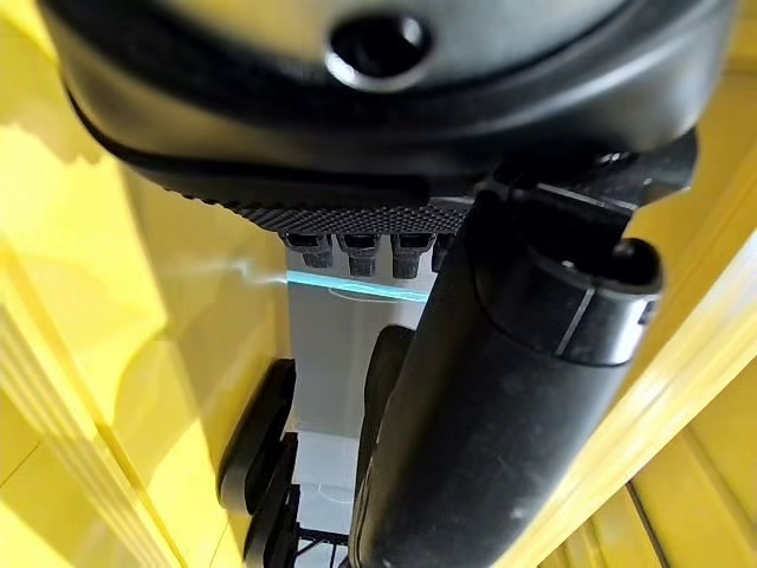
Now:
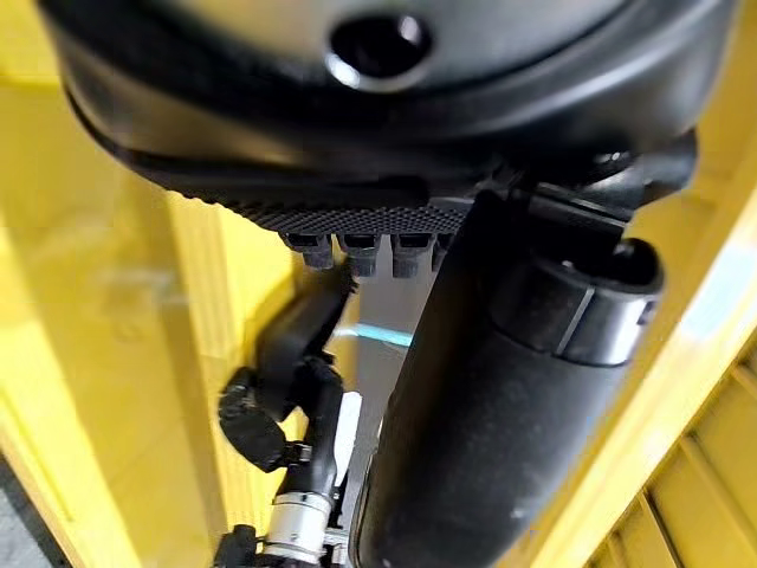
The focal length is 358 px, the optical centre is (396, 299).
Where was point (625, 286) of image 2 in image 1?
on the gripper
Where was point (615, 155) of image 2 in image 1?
on the gripper
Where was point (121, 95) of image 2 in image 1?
on the gripper
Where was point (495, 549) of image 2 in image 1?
on the gripper
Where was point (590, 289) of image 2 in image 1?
on the gripper
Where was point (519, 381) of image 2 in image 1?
on the gripper
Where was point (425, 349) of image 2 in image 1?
on the gripper
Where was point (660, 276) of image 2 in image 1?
on the gripper
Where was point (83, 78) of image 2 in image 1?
on the gripper
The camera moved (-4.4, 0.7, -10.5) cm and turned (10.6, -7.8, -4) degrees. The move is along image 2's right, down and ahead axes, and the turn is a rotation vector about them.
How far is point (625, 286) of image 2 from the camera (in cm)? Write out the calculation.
In image 1: it moves with the camera, so can't triangulate
Depth by eye: about 6.0 cm
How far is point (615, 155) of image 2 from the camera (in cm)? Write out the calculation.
In image 1: it moves with the camera, so can't triangulate
Depth by eye: about 5.9 cm
